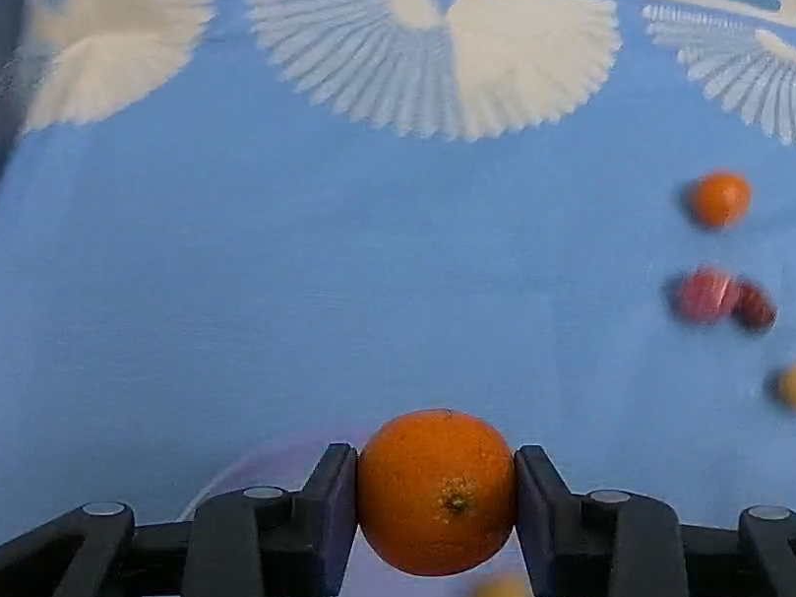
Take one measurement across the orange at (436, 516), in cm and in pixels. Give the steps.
Physical size ≈ 3.3 cm
Endpoints: (436, 410), (436, 576)
Size in pixels = 576 − 410 = 166 px
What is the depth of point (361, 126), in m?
0.45
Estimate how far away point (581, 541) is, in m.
0.10
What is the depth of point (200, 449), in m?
0.33
